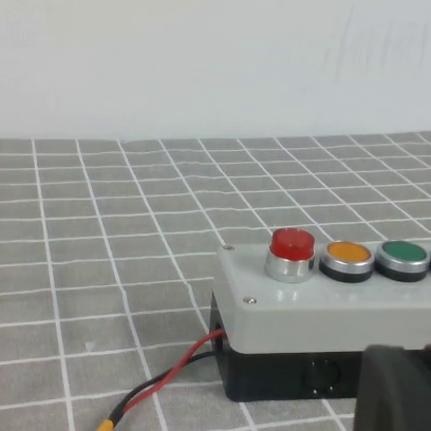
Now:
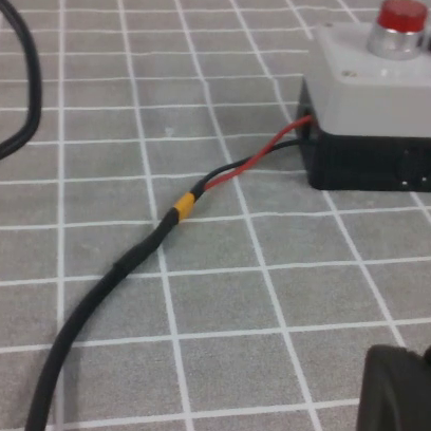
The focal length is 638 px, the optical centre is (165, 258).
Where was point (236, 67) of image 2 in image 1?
[152, 272]
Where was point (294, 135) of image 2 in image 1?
[208, 346]
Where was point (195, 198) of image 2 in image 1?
[114, 424]
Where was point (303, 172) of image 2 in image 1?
[220, 383]
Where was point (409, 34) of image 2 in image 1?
[300, 261]
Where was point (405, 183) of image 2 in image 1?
[315, 391]
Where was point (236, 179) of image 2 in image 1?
[155, 395]
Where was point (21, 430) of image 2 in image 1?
out of view
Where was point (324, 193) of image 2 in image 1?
[241, 406]
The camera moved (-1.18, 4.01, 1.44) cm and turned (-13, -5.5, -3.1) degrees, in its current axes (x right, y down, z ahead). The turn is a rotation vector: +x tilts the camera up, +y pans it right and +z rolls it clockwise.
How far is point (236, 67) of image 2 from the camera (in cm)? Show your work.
Match in image 1: (152, 272)
Lens distortion: small
With the camera's turn undone = (152, 272) rotated by (13, 5.5, 3.1) degrees = (217, 126)
Parallax in y = 126 - 67 = 59 px
Pixels from centre = 126 - 258 = -132 px
Depth = (focal length * move down - pixels from centre * move ahead) / parallax = (638 * 4.01 - (-132) * 1.44) / 59 = (2558.38 - (-190.08)) / 59 = 2748.46 / 59 = 46.6 cm
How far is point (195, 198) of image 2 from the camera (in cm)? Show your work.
Match in image 1: (114, 424)
Lens distortion: small
With the camera's turn undone = (114, 424) rotated by (13, 5.5, 3.1) degrees = (171, 274)
Parallax in y = 274 - 198 = 76 px
Pixels from centre = 274 - 258 = 16 px
Depth = (focal length * move down - pixels from centre * move ahead) / parallax = (638 * 4.01 - 16 * 1.44) / 76 = (2558.38 - 23.04) / 76 = 2535.34 / 76 = 33.4 cm
